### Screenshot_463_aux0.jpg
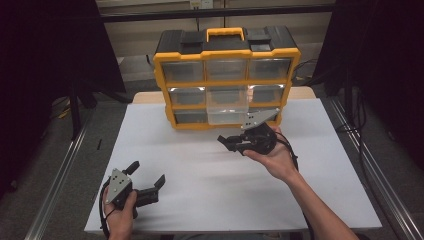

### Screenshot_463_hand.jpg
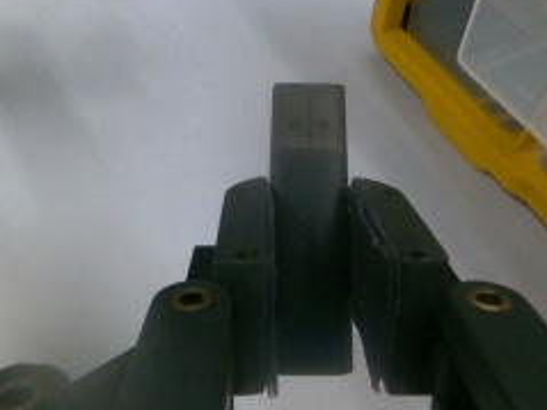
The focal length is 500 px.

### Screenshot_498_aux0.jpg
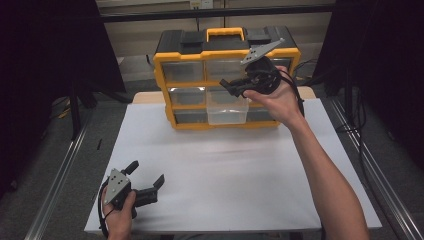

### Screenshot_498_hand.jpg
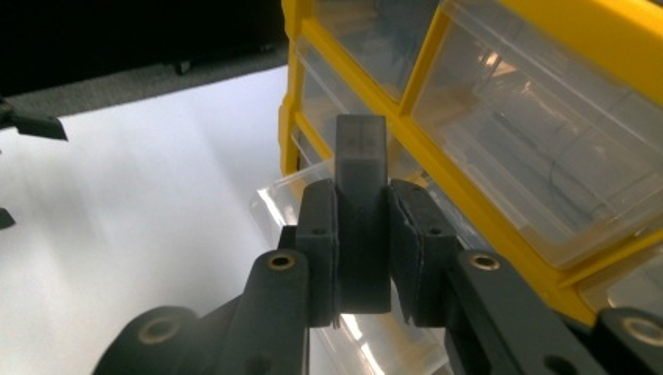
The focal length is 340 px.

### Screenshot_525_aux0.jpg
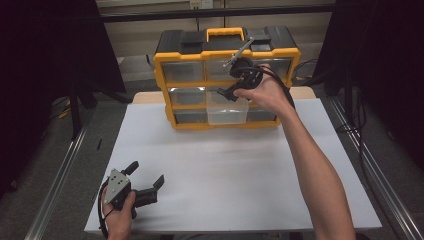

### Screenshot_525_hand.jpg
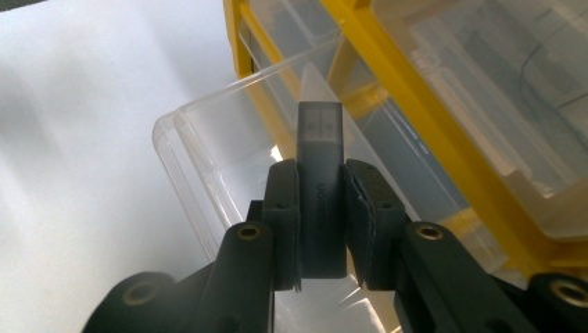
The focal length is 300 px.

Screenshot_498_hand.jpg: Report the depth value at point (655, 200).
Point (655, 200) lies at roughly 4.5 inches from the camera.
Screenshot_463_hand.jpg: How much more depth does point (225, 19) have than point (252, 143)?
The additional distance from the camera to point (225, 19), beyond point (252, 143), is 2.8 inches.
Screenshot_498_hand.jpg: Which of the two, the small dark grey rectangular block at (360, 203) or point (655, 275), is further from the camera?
Between point (655, 275) and the small dark grey rectangular block at (360, 203), the one that lies farther from the camera is point (655, 275).
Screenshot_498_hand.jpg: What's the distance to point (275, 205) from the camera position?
The estimated depth of point (275, 205) from the camera is 7.2 inches.
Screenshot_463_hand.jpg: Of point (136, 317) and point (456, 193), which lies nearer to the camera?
Looking at point (136, 317) and point (456, 193), what sits nearer the lens is point (136, 317).
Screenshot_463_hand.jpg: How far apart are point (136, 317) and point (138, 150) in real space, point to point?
Measured in 3D, the distance from point (136, 317) to point (138, 150) is 4.3 inches.
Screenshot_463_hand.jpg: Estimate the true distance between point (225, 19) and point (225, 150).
From point (225, 19) to point (225, 150) it is 5.3 inches.
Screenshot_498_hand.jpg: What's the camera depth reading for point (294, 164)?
Point (294, 164) lies at roughly 15.9 inches from the camera.
